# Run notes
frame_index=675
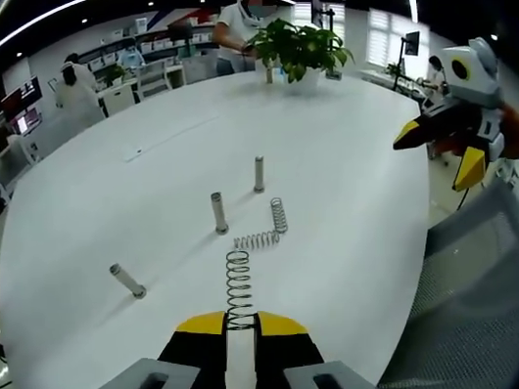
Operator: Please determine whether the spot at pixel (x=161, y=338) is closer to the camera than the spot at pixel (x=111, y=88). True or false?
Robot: True.
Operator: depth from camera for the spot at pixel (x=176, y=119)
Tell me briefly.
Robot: 0.576 m.
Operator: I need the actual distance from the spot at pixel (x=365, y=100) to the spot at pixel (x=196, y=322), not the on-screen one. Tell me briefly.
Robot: Around 1.036 m, point to point.
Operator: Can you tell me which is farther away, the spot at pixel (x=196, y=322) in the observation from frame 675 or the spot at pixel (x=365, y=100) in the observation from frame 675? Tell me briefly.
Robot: The more distant is the spot at pixel (x=365, y=100) in the observation from frame 675.
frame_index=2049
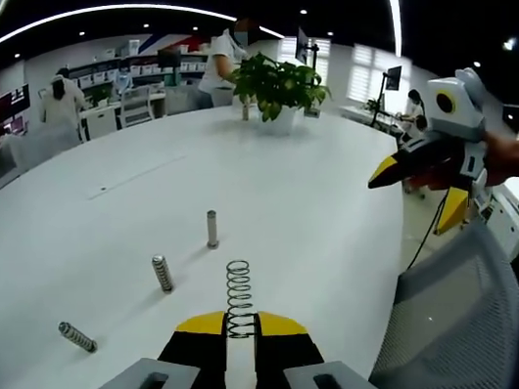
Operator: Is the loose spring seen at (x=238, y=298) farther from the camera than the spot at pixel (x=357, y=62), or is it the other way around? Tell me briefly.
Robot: The spot at pixel (x=357, y=62) is the farther one.
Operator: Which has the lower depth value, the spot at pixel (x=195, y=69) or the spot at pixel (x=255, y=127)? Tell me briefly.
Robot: The spot at pixel (x=255, y=127) is closest.
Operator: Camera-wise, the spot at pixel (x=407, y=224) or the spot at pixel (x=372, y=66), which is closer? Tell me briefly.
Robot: Pretty sure it's the spot at pixel (x=407, y=224).
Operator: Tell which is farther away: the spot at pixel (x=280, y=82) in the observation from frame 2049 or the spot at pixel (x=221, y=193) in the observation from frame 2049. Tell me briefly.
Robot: It's the spot at pixel (x=280, y=82) in the observation from frame 2049.
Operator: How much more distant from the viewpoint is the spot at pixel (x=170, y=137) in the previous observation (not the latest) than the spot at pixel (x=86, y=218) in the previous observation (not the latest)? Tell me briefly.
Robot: By about 0.206 m.
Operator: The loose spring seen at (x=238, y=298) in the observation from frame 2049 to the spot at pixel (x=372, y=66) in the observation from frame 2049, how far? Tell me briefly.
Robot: About 5.805 m.
